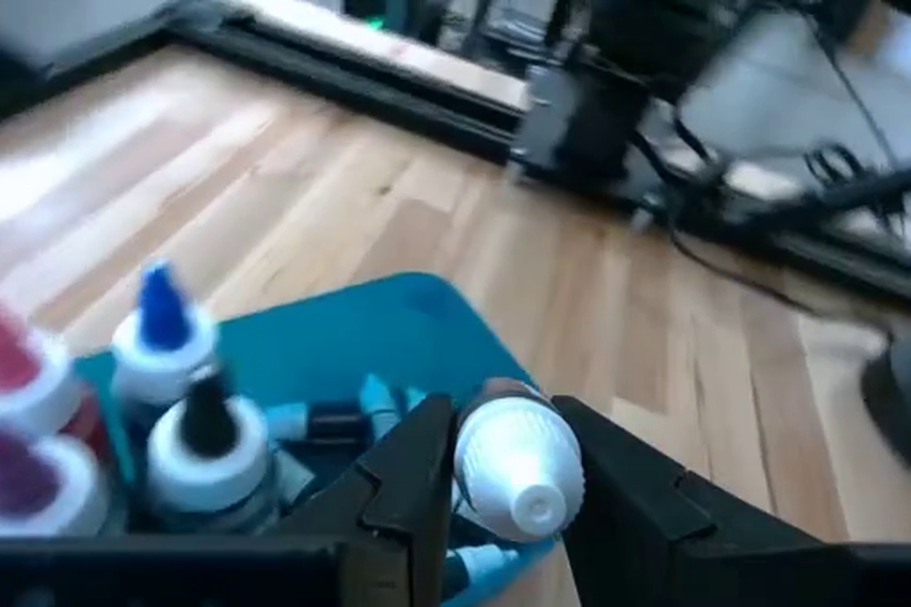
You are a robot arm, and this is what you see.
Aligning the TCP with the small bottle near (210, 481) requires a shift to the left.
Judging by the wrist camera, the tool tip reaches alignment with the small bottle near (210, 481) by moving down.
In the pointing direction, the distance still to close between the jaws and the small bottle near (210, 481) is 2 cm.
